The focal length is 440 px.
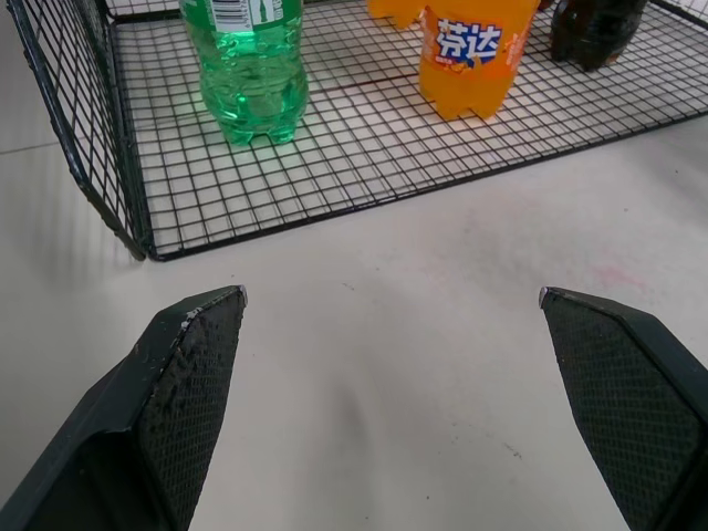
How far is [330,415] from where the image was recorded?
162mm

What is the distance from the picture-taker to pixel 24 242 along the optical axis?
0.693 ft

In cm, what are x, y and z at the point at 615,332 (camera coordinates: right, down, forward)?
(4.5, 1.1, 7.4)

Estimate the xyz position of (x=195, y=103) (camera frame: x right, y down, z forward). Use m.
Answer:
(-0.107, -0.111, 0.293)

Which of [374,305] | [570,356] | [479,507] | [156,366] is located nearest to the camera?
[156,366]

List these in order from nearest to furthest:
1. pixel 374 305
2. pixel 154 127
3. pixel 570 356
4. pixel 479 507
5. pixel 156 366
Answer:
1. pixel 156 366
2. pixel 570 356
3. pixel 479 507
4. pixel 374 305
5. pixel 154 127

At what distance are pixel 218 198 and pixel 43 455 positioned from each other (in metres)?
0.194

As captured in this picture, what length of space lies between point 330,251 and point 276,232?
30 millimetres

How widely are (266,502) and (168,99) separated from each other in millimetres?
265

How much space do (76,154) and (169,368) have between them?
12.8 cm

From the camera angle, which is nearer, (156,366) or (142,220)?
(156,366)

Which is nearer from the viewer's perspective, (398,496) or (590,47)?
(398,496)

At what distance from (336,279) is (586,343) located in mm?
130

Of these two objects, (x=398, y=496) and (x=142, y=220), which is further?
(x=142, y=220)

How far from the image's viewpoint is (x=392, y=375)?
0.568 ft

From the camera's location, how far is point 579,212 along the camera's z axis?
23.6 cm

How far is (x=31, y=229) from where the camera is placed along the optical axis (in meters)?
0.217

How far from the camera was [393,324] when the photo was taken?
0.188 metres

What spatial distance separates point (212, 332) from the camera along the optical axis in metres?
0.083

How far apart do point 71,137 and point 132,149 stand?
0.373 ft

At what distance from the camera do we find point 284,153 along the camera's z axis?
263mm

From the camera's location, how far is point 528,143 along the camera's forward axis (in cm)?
27.5

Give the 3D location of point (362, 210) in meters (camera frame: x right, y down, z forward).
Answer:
(0.004, -0.030, 0.232)
